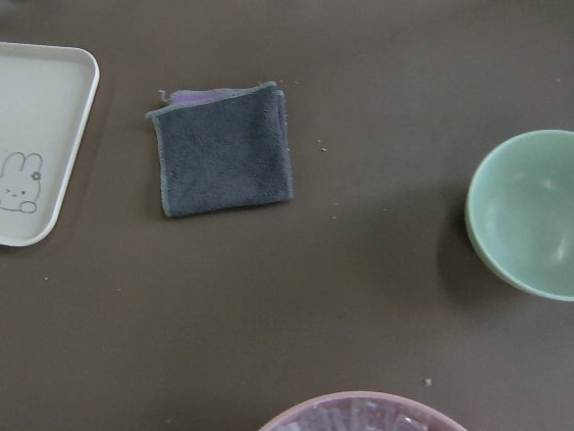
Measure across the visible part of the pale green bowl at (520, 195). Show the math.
Real size ≈ 12.1 cm
Opposite edges: (519, 135), (519, 288)
Size in the image = 288 - 135 = 153 px
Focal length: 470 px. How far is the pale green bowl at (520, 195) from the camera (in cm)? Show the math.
Depth = focal length × real size / size in the image = 470 × 12.1 / 153 = 37.2 cm
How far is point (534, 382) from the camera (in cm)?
37.2
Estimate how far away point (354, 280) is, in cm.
41.3
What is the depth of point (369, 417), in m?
0.319
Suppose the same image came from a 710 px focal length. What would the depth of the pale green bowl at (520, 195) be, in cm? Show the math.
Depth = focal length × real size / size in the image = 710 × 12.1 / 153 = 56.2 cm
